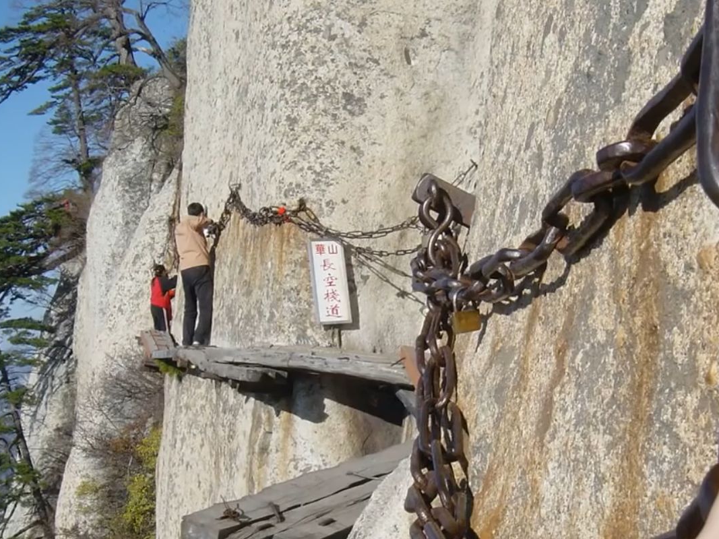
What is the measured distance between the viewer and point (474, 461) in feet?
6.29

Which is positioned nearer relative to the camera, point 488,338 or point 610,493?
point 610,493

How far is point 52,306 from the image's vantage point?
1994 cm

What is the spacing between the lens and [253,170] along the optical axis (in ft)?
25.9

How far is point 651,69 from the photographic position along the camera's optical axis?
152cm

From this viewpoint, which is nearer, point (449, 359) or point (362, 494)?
point (449, 359)

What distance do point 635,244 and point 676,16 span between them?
1.34 feet

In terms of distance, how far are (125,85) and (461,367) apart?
57.0 feet

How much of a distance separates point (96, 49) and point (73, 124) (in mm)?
1930

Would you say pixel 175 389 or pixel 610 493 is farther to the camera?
pixel 175 389

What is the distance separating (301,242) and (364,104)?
1.28m

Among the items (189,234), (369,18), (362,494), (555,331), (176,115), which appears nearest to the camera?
(555,331)

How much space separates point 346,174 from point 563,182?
17.8ft

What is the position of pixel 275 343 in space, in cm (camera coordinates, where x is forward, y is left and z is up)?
(714, 71, -63)

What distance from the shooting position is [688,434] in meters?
1.28

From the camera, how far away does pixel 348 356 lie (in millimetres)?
6179

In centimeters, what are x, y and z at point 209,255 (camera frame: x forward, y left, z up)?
(877, 156, 15)

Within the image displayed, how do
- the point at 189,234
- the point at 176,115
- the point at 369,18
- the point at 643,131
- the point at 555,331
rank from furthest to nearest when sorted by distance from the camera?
1. the point at 176,115
2. the point at 189,234
3. the point at 369,18
4. the point at 555,331
5. the point at 643,131

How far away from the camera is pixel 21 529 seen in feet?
55.4

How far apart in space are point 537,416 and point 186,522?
329 cm

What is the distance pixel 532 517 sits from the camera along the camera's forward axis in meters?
1.65

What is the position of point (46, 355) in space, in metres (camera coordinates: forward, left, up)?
(19.01, 7.08, -1.94)

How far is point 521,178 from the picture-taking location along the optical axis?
196 centimetres
